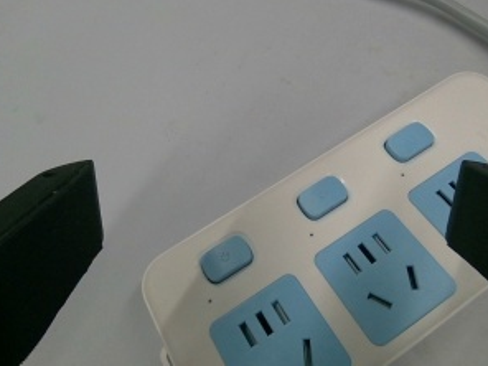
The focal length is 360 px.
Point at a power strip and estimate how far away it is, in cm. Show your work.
Position in the image: (393, 259)
Endpoints: (317, 158), (425, 334)
Size in the image = sqrt((425 - 317)**2 + (334 - 158)**2) = 206 px
Physical size ~ 6.8 cm
Distance = focal length * physical size / size in the image = 360 * 6.8 / 206 = 11.9 cm
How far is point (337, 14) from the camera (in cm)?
21.3
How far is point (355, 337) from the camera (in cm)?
11.1
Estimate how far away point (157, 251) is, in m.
0.16
